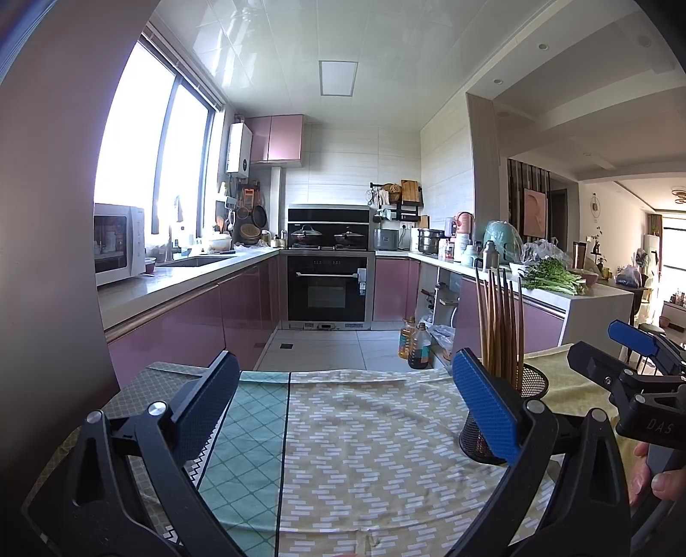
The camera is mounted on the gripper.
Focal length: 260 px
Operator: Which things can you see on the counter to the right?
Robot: There are leafy green vegetables, plastic bags, a metal pot and various containers.
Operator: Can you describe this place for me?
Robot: This is a bright home kitchen with counters running along both sides and cooking appliances at the far end. A table with a patterned cloth is in the foreground, where black gripper parts with blue pads also show. On the right, the space opens into a living area.
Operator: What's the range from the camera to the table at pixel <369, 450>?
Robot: 0.25m
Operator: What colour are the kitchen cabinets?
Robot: Glossy pinkish purple.
